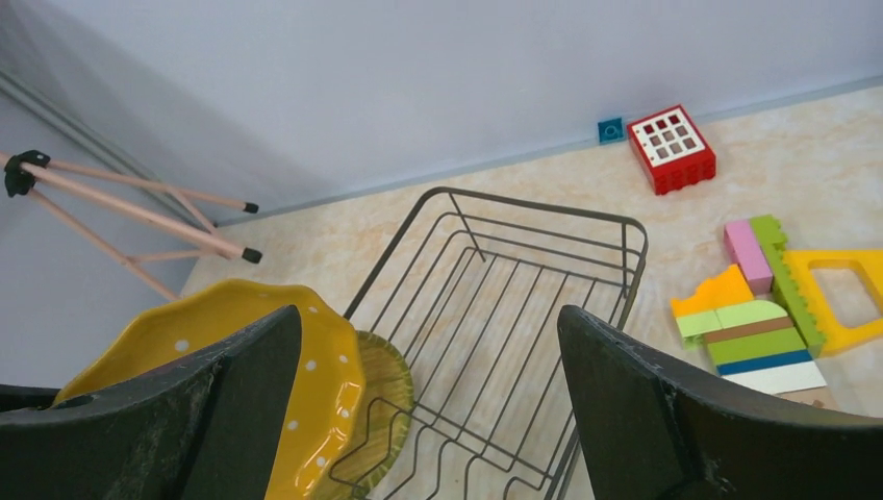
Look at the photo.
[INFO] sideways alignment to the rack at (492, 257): right by 6.8 cm
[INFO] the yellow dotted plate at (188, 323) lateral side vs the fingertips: left
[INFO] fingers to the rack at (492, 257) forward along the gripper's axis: 28.1 cm
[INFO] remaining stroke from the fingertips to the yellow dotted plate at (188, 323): 6.0 cm
